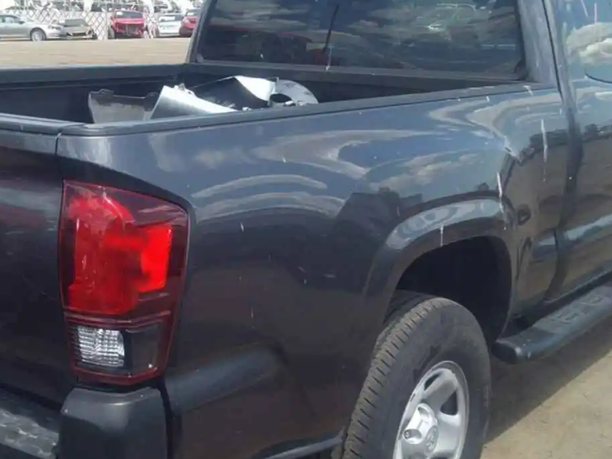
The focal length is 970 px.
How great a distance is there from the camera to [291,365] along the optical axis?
2473mm

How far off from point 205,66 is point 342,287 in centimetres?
234

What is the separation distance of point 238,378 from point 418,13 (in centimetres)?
217

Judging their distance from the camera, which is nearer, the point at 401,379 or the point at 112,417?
the point at 112,417

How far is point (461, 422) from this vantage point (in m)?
3.27

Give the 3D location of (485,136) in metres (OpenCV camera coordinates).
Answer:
(0.58, -0.30, 3.22)

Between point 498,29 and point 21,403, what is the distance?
7.94 ft

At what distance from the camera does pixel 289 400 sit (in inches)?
98.2

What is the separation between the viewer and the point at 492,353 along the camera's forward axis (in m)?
3.70

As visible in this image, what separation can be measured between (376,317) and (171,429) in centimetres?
74

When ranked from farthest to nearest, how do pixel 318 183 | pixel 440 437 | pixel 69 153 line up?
pixel 440 437
pixel 318 183
pixel 69 153

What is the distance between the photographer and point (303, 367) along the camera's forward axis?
2.50 metres

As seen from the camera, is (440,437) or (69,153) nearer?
(69,153)

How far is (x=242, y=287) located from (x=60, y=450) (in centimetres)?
57

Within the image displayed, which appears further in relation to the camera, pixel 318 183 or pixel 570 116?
pixel 570 116

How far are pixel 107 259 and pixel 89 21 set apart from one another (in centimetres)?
4456

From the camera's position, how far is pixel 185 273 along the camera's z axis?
216cm

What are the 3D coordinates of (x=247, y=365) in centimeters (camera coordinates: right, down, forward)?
(-14, 34, 237)

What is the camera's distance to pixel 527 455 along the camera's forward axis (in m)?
4.02

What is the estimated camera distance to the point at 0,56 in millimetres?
27043

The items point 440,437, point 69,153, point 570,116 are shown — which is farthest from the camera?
point 570,116

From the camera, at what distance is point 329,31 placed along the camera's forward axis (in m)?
4.24

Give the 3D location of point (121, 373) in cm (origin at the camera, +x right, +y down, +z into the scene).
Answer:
(-41, 32, 211)
